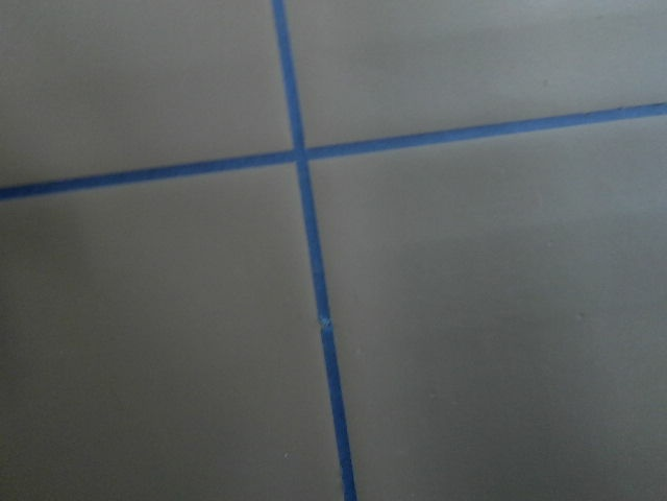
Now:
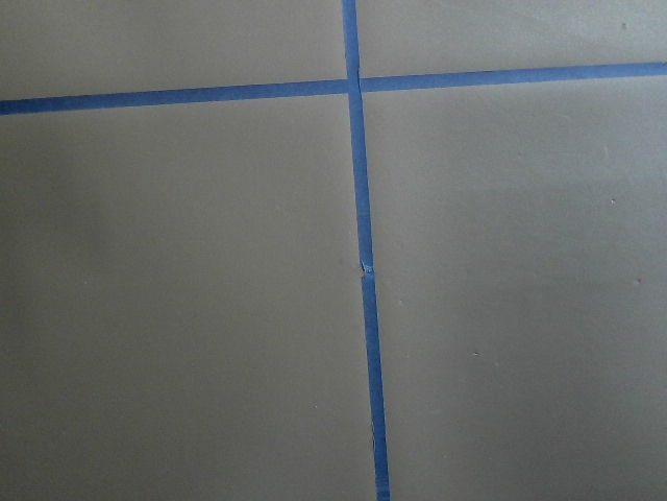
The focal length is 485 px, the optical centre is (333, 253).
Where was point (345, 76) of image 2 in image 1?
[292, 147]
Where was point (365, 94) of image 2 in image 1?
[311, 162]
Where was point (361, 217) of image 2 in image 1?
[316, 275]
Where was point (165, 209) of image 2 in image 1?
[133, 280]
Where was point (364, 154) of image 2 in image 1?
[314, 217]
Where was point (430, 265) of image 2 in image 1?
[384, 315]
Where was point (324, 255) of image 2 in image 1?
[284, 312]
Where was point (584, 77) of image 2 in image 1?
[512, 132]
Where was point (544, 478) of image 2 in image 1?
out of view
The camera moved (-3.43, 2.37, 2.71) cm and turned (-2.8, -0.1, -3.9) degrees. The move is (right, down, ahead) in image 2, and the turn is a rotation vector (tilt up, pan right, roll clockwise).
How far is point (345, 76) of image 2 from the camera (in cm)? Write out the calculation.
In image 1: (292, 147)
Lens distortion: small
With the camera's turn undone = (292, 147) rotated by (2.8, 0.1, 3.9) degrees = (301, 119)
Disparity in x = 301 − 345 = -44 px
Pixels from centre = 301 − 333 = -32 px
Depth = (focal length × move right − pixels from centre × move ahead) / disparity = (485 × (-3.43) − (-32) × 2.71) / (-44) = (-1663.55 − (-86.72)) / (-44) = -1576.83 / (-44) = 35.8 cm
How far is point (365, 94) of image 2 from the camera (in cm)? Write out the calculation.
In image 1: (311, 162)
Lens distortion: small
With the camera's turn undone = (311, 162) rotated by (2.8, 0.1, 3.9) degrees = (319, 136)
Disparity in x = 319 − 365 = -46 px
Pixels from centre = 319 − 333 = -14 px
Depth = (focal length × move right − pixels from centre × move ahead) / disparity = (485 × (-3.43) − (-14) × 2.71) / (-46) = (-1663.55 − (-37.94)) / (-46) = -1625.61 / (-46) = 35.3 cm
